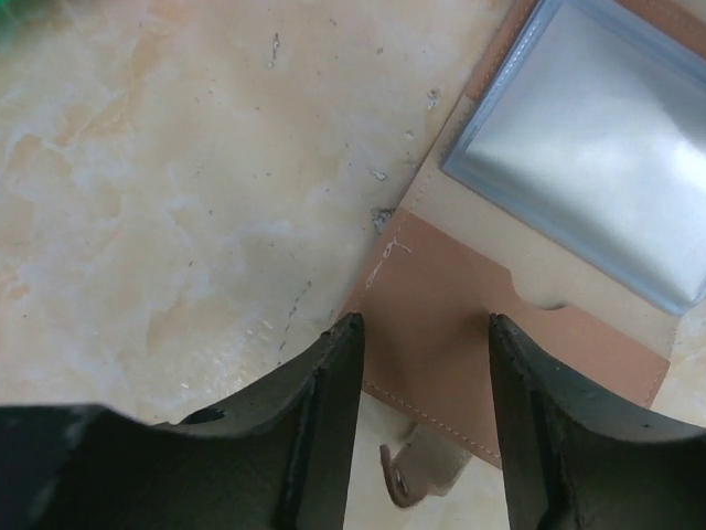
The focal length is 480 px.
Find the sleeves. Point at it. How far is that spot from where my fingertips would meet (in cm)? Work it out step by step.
Where the fingertips would meet: pixel (425, 327), depth ≈ 14.9 cm
Sleeves: pixel (634, 144), depth ≈ 14.4 cm
Ahead = object depth − fingertip depth = 14.4 − 14.9 = -0.5 cm
Right of the fingertips ≈ 6.4 cm
Down from the fingertips ≈ -5.6 cm
Distance = √(ahead² + right² + down²) = √((-0.5)² + 6.4² + (-5.6)²) = 8.5 cm
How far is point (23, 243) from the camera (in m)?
0.153
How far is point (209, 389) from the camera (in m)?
0.160
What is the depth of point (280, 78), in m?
0.154
